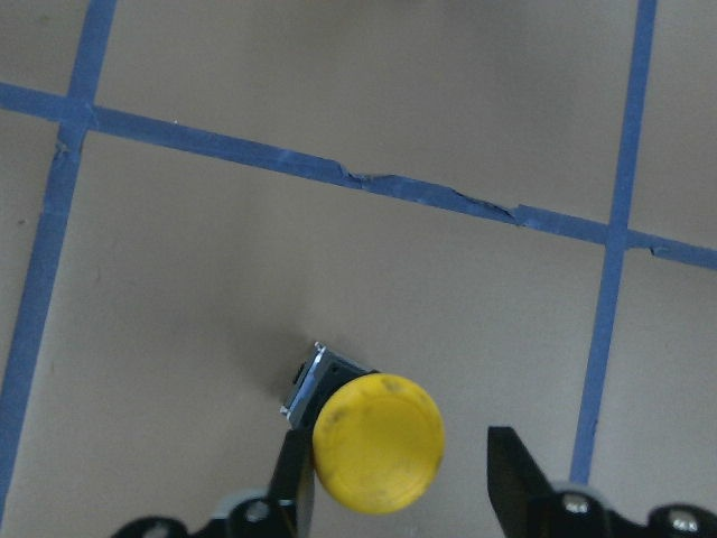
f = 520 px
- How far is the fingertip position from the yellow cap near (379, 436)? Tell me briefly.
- The yellow cap near (379, 436) is located 26 millimeters from the end effector's fingertips.
